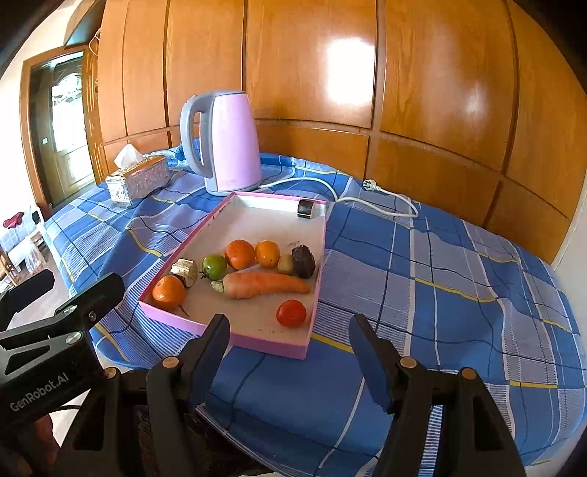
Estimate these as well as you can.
[request] The orange seen at <169, 291> never gets reached by a sideways scan starting at the image centre if the scan goes which way, right or left?
[reply] Right
[request] In a camera coordinate system whose z axis points into the scene, would the pink kettle sit at a lower z than the carrot?
[reply] No
[request] If a scanner read this picture from top to bottom, which of the green tomato seen at <215, 266> or the pink kettle would get scanned first?
[reply] The pink kettle
[request] Pulled directly away from the camera, would the red tomato seen at <291, 313> lead the way ahead of the pink kettle?
[reply] No
[request] If the robot shifts sideways to the camera's right, does it go toward or away from the orange seen at <169, 291>?
[reply] Away from
